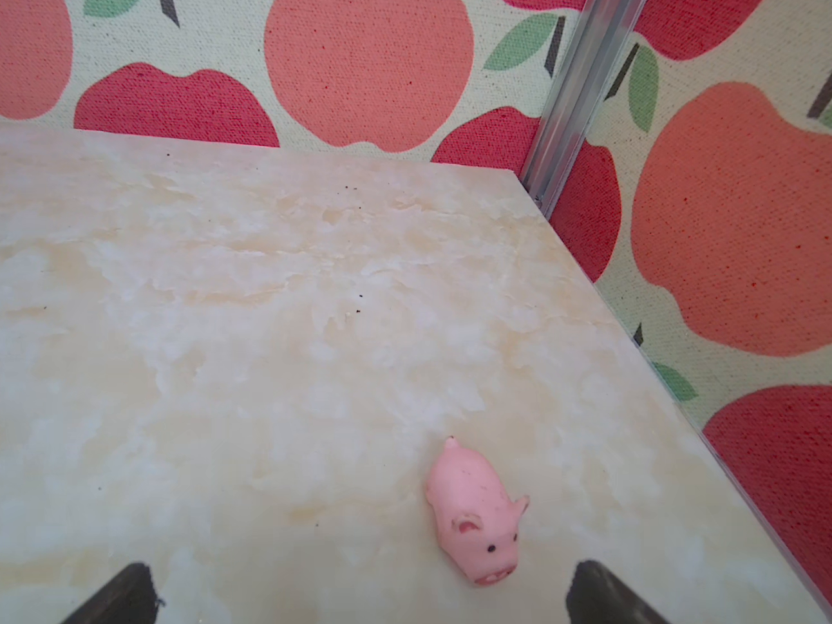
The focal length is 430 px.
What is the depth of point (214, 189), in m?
0.337
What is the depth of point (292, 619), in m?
0.152
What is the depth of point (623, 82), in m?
0.375
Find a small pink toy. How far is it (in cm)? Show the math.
Pixel: (478, 515)
Endpoints: (441, 547), (500, 482)
Span in the image = √((500 - 441)² + (547 - 482)²) = 88 px
Actual span ≈ 3.3 cm
Depth = focal length × actual span / span in the image = 430 × 3.3 / 88 = 16.1 cm
